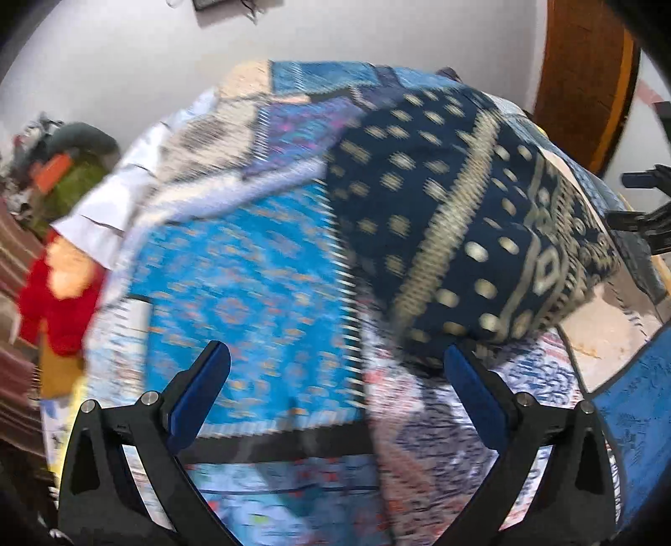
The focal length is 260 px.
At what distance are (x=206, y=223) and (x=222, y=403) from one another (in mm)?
213

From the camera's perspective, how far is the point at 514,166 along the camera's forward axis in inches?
6.08

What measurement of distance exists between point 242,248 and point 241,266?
0.072 ft

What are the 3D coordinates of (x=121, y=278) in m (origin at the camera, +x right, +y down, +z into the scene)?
(-0.259, 0.009, 0.231)

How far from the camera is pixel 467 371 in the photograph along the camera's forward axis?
7.9cm

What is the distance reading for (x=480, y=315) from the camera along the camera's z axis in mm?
128

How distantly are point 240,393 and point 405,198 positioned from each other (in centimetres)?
21.3

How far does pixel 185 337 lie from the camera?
212 millimetres

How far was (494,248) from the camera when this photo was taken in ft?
0.41

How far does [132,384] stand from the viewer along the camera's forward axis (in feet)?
0.51

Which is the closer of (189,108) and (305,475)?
(305,475)

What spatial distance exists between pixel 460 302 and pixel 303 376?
0.15 m

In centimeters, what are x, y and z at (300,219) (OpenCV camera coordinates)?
(-3.9, -5.7, 27.7)

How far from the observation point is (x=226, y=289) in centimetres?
25.8

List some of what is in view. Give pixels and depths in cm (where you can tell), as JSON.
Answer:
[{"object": "white wall", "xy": [168, 63]}, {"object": "white cloth", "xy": [113, 198]}, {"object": "patchwork bedspread", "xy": [252, 286], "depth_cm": 26.5}]

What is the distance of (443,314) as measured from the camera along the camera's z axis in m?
0.14

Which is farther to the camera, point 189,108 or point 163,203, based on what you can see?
point 189,108

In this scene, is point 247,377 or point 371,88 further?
point 371,88
